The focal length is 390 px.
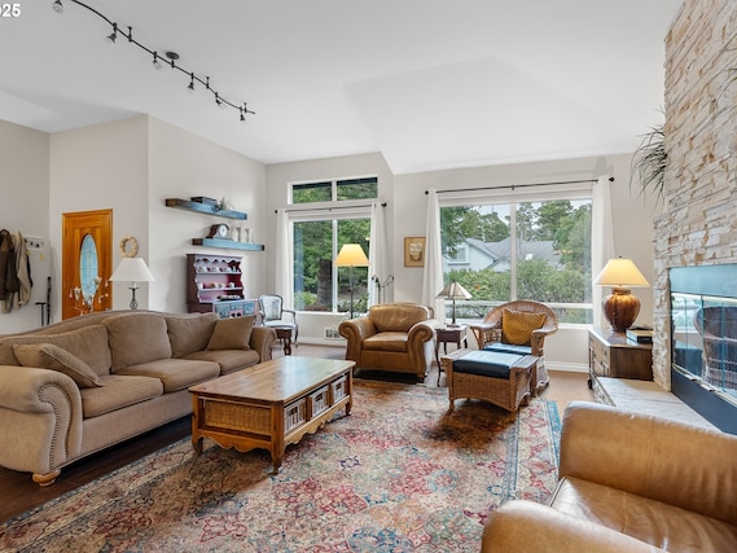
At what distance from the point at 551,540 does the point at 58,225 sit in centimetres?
657

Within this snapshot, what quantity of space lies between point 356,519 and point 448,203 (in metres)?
4.34

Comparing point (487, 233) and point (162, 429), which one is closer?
point (162, 429)

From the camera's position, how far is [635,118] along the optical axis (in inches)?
159

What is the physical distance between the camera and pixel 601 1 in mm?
2700

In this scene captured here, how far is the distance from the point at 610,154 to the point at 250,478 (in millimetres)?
5007

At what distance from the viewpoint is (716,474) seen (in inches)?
50.7

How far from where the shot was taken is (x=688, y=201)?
2.47m

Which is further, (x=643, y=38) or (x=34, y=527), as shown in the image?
(x=643, y=38)

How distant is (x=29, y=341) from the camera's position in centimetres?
263

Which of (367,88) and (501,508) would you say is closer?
(501,508)

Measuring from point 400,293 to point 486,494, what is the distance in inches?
147

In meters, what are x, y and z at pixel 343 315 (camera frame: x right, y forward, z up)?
(-0.40, 6.38, -0.63)

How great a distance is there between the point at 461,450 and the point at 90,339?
8.97ft

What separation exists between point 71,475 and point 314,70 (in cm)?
369

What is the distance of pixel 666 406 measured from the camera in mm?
2522

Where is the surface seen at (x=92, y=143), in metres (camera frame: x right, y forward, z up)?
(-3.57, 5.15, 1.73)

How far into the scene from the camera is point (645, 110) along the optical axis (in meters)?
3.91

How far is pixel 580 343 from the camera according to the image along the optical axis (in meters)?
4.76

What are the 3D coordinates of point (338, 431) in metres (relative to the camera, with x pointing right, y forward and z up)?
(-0.22, 2.91, -1.15)

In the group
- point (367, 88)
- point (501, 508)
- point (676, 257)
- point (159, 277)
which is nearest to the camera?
point (501, 508)

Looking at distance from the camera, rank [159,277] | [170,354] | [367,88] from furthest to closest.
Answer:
[159,277]
[367,88]
[170,354]

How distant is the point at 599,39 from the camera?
307 centimetres
